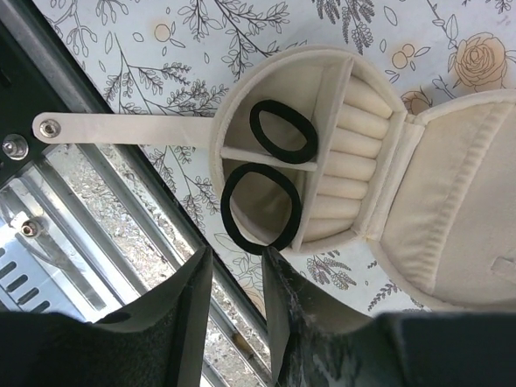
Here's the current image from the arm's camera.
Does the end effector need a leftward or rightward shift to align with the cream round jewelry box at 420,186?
It's right for the cream round jewelry box at 420,186.
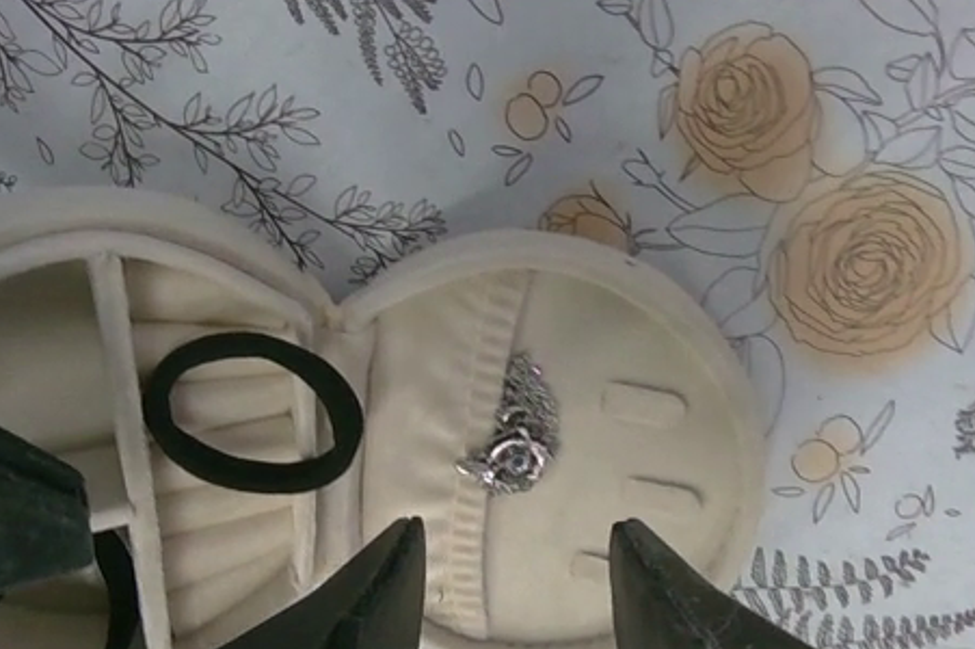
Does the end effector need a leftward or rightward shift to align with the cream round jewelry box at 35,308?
It's left for the cream round jewelry box at 35,308.
